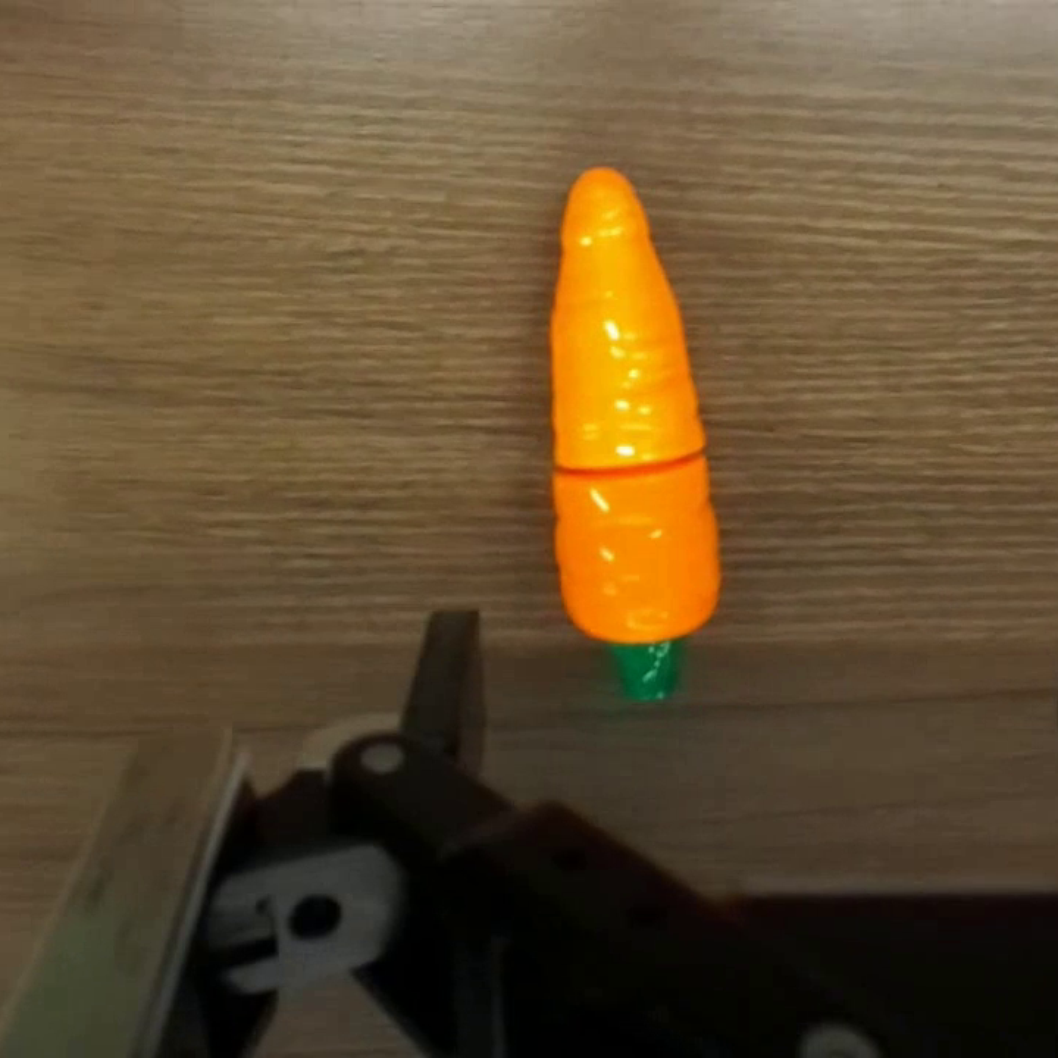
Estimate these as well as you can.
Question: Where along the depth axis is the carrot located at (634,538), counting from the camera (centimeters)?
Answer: About 21.8 centimeters.

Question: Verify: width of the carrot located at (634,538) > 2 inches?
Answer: No.

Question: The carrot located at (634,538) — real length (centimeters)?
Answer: I make the carrot located at (634,538) about 11.3 centimeters.

